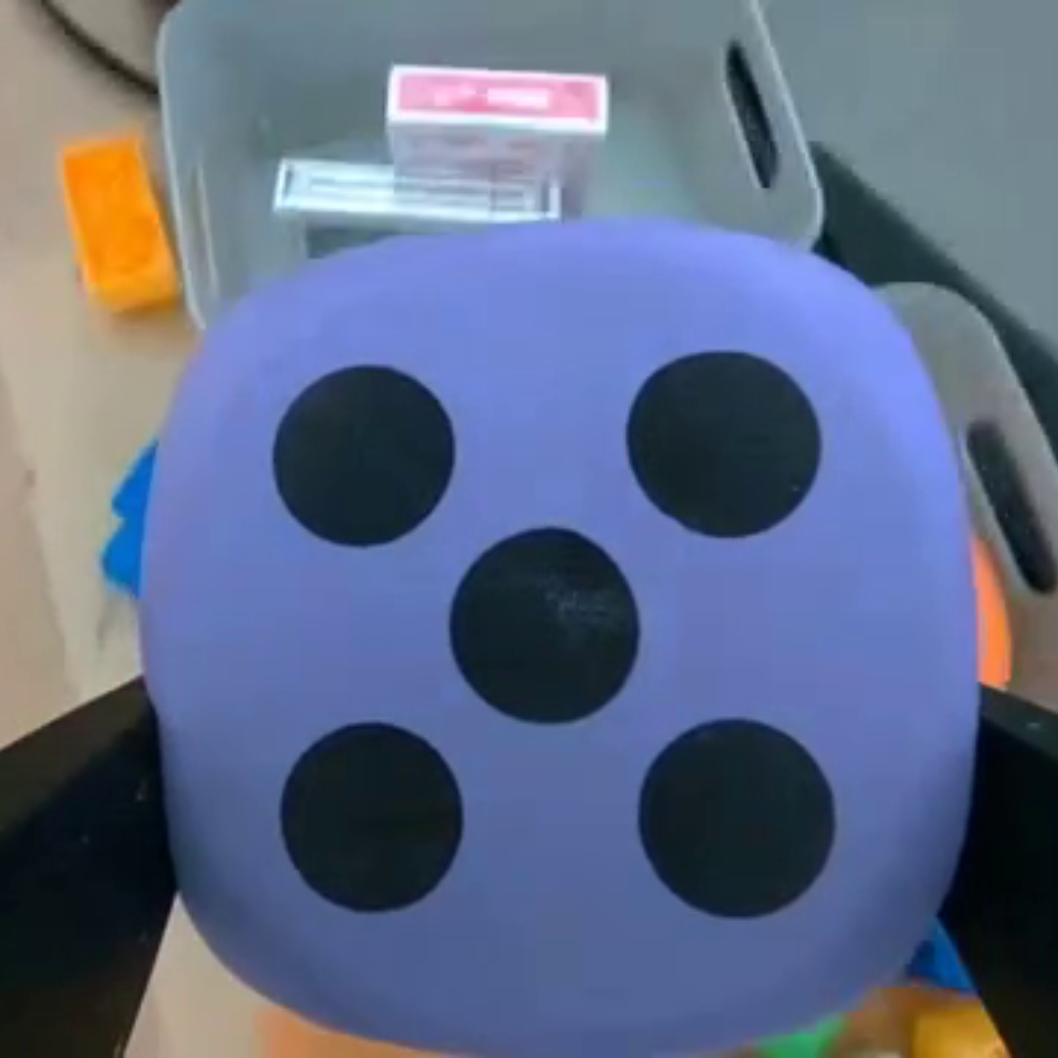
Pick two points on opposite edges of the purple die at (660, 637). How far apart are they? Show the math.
Actual size ~ 7.3 cm
Edge pixels: (145, 637), (971, 637)
Size in pixels = 971 - 145 = 826 px
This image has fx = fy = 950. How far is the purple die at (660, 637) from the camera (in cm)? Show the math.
Depth = focal length * actual size / size in pixels = 950 * 7.3 / 826 = 8.4 cm
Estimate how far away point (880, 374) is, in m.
0.082
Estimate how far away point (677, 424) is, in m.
0.083
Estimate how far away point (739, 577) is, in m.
0.082
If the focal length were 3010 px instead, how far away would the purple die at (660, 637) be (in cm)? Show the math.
Depth = focal length * actual size / size in pixels = 3010 * 7.3 / 826 = 26.6 cm
